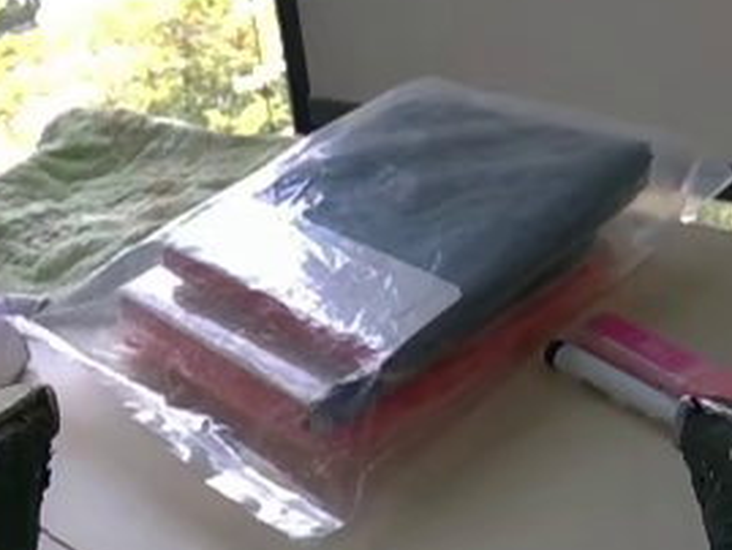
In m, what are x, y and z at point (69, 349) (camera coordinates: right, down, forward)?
(-0.166, 0.041, 0.588)

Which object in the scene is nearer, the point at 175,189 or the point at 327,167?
the point at 327,167

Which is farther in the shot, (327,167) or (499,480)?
(327,167)

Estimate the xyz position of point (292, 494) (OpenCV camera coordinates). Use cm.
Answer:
(-3.2, 9.5, 46.4)

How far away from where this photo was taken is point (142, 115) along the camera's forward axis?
0.875m

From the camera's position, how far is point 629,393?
52.1cm

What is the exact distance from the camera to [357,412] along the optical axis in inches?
18.98

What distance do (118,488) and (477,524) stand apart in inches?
6.82

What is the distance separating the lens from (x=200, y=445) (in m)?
0.496

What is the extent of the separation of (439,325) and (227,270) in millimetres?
116

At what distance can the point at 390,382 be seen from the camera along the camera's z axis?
49.2 centimetres

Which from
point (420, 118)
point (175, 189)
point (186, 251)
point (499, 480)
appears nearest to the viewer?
point (499, 480)

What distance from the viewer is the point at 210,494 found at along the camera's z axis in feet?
1.639

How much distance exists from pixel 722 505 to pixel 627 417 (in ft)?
1.417

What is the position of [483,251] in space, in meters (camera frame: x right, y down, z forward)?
(0.056, -0.010, 0.544)

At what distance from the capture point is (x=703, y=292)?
23.57 inches

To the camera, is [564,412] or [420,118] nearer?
[564,412]

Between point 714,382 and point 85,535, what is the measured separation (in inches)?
11.73

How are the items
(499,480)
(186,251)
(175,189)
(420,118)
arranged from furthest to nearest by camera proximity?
1. (175,189)
2. (420,118)
3. (186,251)
4. (499,480)

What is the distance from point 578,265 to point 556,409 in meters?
0.092

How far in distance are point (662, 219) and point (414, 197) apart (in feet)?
0.493

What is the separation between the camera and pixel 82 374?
1.974 ft

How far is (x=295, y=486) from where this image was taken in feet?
1.542
